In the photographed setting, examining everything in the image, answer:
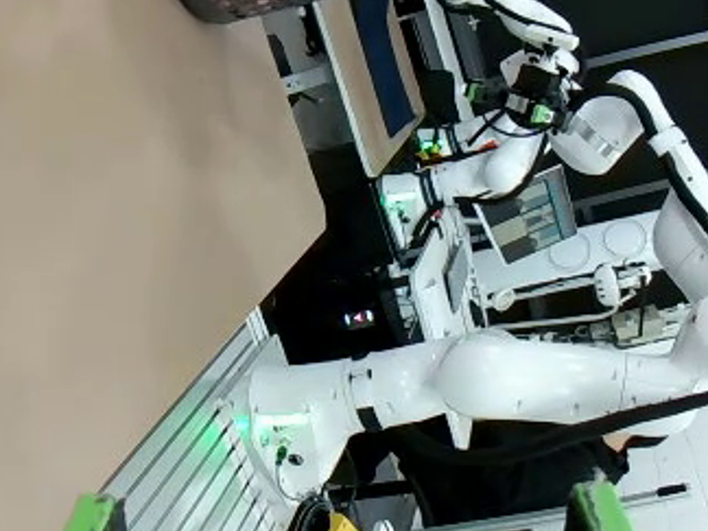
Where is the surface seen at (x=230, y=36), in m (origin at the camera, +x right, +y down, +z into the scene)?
(-0.167, -0.312, 1.039)

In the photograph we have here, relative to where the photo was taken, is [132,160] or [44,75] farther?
[132,160]

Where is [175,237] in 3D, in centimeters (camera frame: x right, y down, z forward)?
(-17.7, -2.9, 77.5)

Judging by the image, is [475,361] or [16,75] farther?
[475,361]

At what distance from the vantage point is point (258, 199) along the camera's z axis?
1.009 meters

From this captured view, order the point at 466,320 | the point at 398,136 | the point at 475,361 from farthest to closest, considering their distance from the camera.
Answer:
1. the point at 466,320
2. the point at 398,136
3. the point at 475,361

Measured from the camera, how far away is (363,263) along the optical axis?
2.146 meters

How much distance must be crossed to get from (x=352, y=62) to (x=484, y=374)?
1313 mm

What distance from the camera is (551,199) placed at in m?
3.386

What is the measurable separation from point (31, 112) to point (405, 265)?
164.0 centimetres

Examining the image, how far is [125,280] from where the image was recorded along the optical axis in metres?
0.671

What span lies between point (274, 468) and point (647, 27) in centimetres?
428.8

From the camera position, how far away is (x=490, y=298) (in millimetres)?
3193

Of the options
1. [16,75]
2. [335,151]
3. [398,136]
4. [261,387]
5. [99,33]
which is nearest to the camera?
[16,75]

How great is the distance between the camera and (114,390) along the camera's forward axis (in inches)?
24.28

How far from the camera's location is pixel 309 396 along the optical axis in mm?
1101

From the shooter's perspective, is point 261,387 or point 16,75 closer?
point 16,75

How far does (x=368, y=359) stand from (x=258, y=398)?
6.59 inches

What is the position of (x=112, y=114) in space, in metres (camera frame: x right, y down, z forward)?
(-0.225, -0.142, 0.710)

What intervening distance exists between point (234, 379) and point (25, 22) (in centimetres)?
64.5

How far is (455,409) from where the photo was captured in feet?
3.454

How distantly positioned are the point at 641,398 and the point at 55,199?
764 mm

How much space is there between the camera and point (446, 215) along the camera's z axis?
273.8 cm
